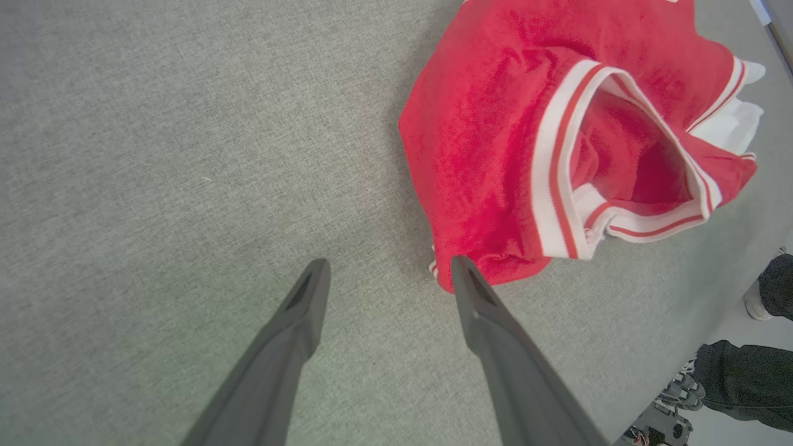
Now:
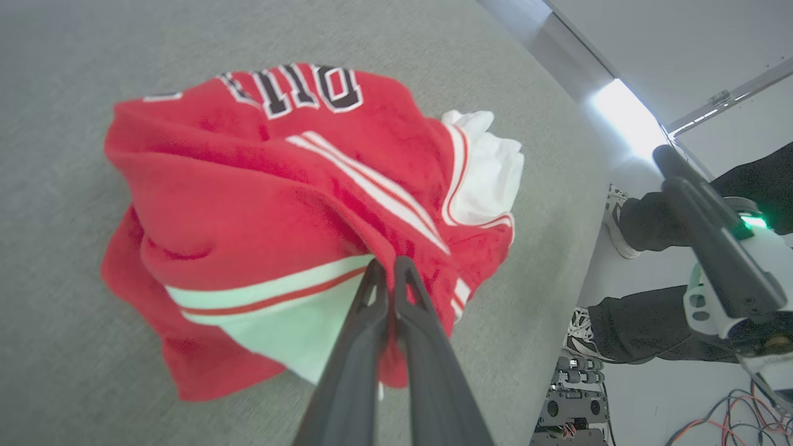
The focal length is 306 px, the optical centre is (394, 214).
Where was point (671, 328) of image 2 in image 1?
[789, 390]
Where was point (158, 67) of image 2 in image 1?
out of view
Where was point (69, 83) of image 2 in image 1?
out of view
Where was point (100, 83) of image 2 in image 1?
out of view
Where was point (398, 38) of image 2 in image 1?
out of view
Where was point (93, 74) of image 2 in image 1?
out of view
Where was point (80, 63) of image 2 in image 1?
out of view
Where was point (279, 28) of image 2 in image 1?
out of view
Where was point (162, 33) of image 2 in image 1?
out of view
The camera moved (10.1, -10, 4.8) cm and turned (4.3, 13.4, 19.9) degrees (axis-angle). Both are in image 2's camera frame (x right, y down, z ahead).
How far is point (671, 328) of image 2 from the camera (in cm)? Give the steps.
Match in image 1: (789, 390)
Lens distortion: too large to triangulate
Estimated depth ≈ 51.5 cm
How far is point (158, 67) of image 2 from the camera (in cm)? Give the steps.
Match in image 1: out of view, so can't triangulate
Estimated depth ≈ 21.4 cm
